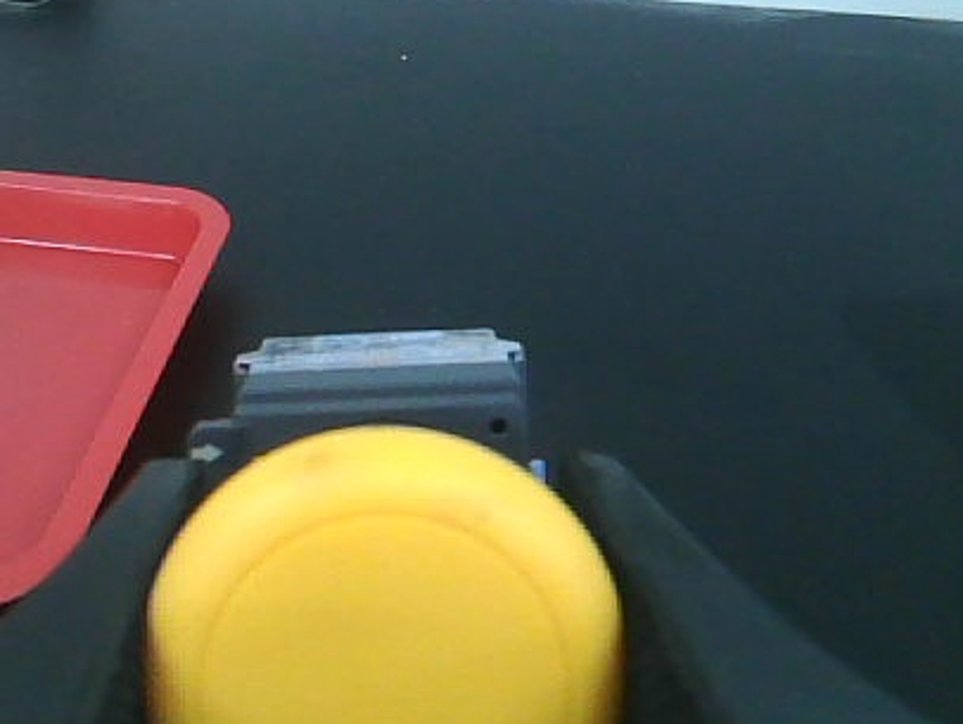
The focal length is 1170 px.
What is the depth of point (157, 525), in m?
0.102
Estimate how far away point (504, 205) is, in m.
0.652
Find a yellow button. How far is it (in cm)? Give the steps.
Location: (387, 620)
Endpoints: (150, 643), (620, 643)
Span in pixels = 620 - 150 = 470 px
Physical span ≈ 3.6 cm
Distance = focal length · physical span / span in pixels = 1170 · 3.6 / 470 = 9.0 cm
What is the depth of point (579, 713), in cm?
7.4
